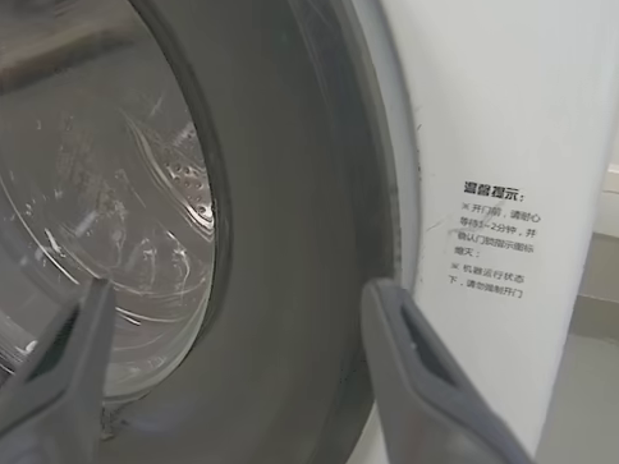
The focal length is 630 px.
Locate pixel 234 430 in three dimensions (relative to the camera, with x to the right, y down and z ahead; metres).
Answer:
(-0.035, 0.092, 0.295)

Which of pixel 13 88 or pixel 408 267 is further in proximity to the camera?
pixel 13 88

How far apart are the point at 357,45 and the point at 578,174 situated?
0.090m

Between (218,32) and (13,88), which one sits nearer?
(218,32)

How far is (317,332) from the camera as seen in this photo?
252mm

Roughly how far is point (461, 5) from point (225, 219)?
122 mm

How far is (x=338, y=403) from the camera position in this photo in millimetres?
259

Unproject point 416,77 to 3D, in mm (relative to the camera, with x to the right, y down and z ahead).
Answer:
(40, -58, 240)

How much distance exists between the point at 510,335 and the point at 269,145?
0.122 m

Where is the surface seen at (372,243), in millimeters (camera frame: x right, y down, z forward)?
(22, 4, 229)

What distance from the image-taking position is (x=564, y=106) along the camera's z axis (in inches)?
8.84

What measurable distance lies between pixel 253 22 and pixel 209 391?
0.176 metres

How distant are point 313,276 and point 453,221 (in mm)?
59

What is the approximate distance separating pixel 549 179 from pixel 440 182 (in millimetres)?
38

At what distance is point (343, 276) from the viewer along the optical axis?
0.776ft

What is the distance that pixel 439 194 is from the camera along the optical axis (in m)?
0.252

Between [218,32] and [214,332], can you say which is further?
[214,332]

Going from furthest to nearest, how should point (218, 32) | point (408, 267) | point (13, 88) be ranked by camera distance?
point (13, 88), point (408, 267), point (218, 32)

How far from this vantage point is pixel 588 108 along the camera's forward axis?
222 mm

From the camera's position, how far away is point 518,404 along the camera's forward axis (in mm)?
270

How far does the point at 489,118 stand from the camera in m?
0.235

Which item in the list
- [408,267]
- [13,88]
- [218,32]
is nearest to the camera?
[218,32]

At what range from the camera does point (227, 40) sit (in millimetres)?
227
